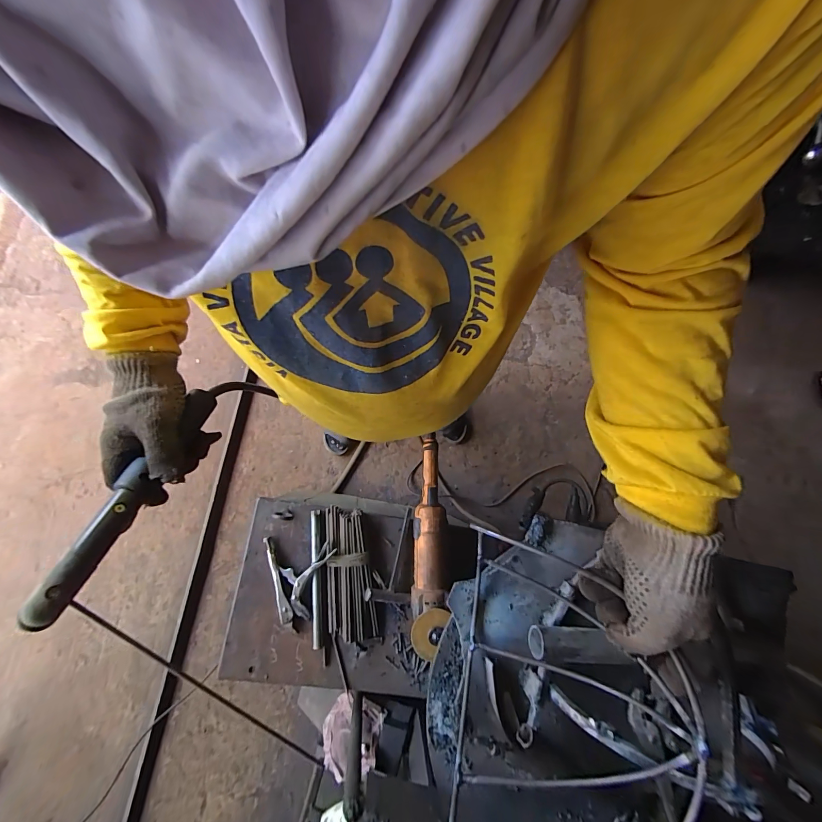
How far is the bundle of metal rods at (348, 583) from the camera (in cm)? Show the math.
Edges: (343, 509), (354, 643)
Real size across the line of sight ≈ 26.2 cm
Size in the image = √((354 - 343)² + (643 - 509)²) = 134 px
Focal length ≈ 370 px
Depth = focal length × real size / size in the image = 370 × 26.2 / 134 = 72.3 cm
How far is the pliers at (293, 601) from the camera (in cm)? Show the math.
Edges: (265, 537), (294, 631)
Real size across the line of sight ≈ 18.7 cm
Size in the image = √((294 - 265)² + (631 - 537)²) = 98 px
Depth = focal length × real size / size in the image = 370 × 18.7 / 98 = 70.6 cm
